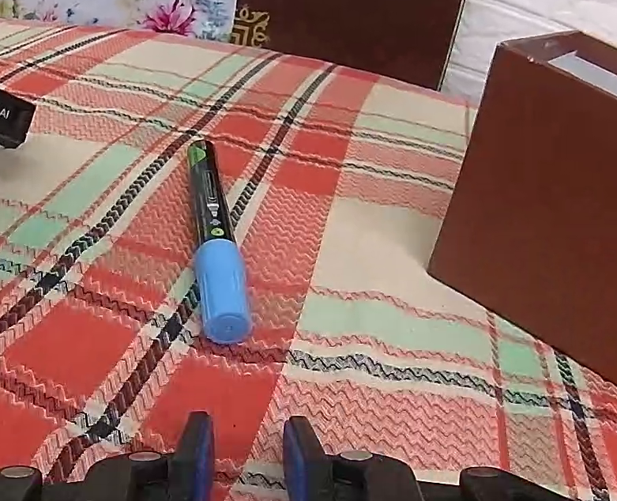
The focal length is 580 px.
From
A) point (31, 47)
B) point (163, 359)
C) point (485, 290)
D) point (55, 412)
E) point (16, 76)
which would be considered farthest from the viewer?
point (31, 47)

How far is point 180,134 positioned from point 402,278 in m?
0.166

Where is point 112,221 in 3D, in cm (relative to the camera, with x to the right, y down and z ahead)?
(-8.4, -1.3, 24.4)

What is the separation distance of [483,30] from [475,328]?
1.315 ft

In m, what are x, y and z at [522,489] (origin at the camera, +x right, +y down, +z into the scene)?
(0.035, 0.038, 0.085)

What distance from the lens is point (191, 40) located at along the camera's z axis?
0.507 meters

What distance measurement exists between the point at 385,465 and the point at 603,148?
151 mm

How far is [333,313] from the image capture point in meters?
0.219

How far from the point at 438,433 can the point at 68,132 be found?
258mm

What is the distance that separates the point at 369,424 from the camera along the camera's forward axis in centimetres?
17.3

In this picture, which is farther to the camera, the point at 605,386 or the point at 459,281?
the point at 459,281

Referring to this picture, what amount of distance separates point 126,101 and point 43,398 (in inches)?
10.33

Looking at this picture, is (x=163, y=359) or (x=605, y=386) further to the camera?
(x=605, y=386)

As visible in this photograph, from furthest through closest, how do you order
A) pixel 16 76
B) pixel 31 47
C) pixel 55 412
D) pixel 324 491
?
pixel 31 47 → pixel 16 76 → pixel 55 412 → pixel 324 491

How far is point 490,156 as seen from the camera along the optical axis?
22.0cm

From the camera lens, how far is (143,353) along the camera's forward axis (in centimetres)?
18.1

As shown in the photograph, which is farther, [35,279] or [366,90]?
[366,90]

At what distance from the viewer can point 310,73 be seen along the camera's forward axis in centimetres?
46.8

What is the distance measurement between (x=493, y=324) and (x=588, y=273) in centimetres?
4.7

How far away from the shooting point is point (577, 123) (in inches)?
7.53

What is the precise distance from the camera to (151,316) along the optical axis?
19.7 cm

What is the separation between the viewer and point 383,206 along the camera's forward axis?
300mm

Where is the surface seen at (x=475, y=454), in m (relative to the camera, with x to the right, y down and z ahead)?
(0.053, 0.062, 0.169)
